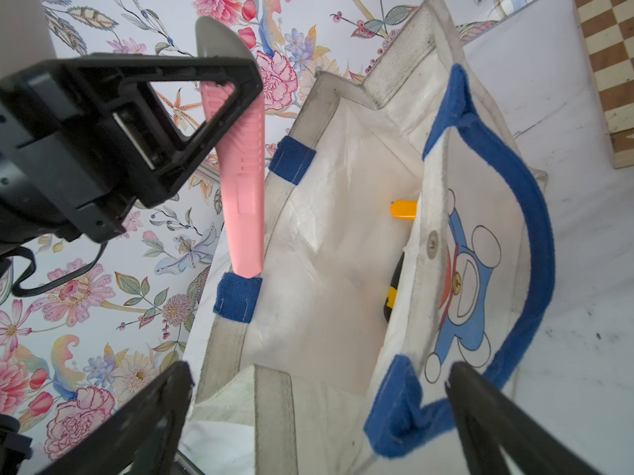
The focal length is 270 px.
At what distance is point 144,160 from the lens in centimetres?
12.6

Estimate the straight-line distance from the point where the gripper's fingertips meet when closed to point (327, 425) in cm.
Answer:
11.5

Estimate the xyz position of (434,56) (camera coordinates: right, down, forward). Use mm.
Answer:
(87, -126, 193)

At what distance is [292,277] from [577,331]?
0.264 m

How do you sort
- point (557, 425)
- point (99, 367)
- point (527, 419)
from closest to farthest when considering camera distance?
point (527, 419) → point (557, 425) → point (99, 367)

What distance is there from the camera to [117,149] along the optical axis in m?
0.122

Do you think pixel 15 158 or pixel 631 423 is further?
pixel 631 423

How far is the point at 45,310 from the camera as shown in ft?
2.081

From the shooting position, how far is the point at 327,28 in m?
0.511

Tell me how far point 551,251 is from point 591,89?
0.227 m

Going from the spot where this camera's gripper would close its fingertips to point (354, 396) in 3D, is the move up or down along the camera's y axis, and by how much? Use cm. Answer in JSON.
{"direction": "down", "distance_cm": 7.2}

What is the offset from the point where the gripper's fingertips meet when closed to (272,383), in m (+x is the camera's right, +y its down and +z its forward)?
(-0.029, 0.037, 0.071)

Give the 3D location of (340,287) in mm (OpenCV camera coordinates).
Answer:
(27, 53, 308)

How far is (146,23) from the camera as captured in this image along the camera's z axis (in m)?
0.568

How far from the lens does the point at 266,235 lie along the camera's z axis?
276 millimetres

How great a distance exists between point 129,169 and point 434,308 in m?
0.156

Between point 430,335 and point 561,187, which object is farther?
point 561,187

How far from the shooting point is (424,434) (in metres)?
0.111

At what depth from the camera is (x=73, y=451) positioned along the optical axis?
0.058 metres

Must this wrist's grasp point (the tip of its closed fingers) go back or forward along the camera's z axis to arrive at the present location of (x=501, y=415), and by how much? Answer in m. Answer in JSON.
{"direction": "back", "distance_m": 0.025}

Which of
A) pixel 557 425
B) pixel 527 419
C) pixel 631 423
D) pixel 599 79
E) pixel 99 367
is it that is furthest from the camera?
pixel 99 367

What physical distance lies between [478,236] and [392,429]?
0.219 meters

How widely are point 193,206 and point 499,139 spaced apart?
92.4 centimetres

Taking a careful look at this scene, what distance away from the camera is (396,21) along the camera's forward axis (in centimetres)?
48.0

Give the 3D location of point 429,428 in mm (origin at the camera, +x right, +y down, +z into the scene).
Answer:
(47, 74, 113)

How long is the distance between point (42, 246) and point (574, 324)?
98.3cm
